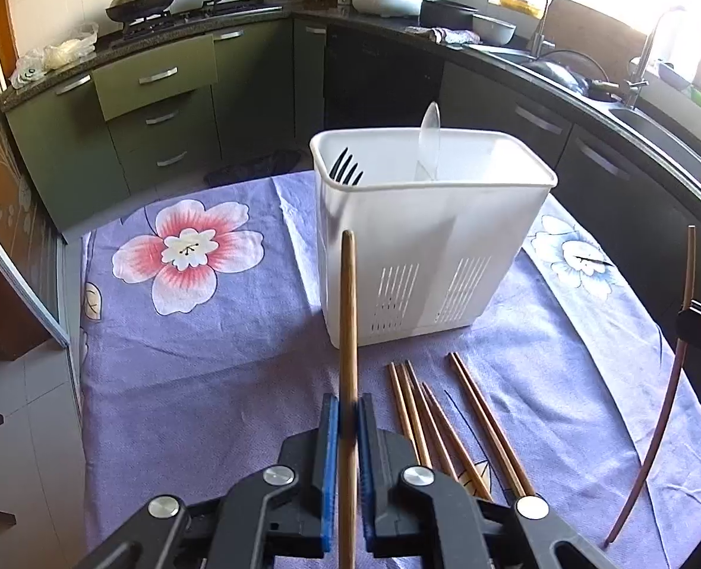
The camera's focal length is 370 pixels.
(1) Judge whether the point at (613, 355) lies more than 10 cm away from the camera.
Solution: yes
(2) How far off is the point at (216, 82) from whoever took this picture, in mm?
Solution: Estimated at 1323 mm.
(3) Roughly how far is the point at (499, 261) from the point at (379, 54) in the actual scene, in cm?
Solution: Somewhere around 106.9 cm.
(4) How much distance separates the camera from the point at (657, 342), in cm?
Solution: It's about 31.2 cm away.
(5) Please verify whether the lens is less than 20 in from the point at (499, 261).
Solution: yes
